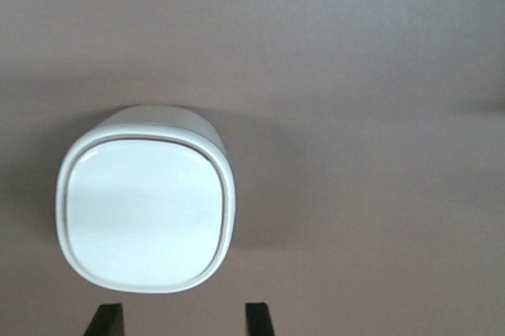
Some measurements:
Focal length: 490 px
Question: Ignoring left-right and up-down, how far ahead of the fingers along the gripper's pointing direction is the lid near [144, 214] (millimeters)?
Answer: 205 millimetres in the pointing direction.

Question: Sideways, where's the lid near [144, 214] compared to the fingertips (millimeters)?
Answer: Roughly 47 millimetres to the left.

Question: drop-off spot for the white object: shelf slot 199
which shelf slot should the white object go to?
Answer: shelf slot 199

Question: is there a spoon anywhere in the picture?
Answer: no, there's no spoon in view.

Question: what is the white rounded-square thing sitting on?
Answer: it's sitting on a plain greyish-brown surface.

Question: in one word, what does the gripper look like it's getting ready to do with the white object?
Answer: grasping

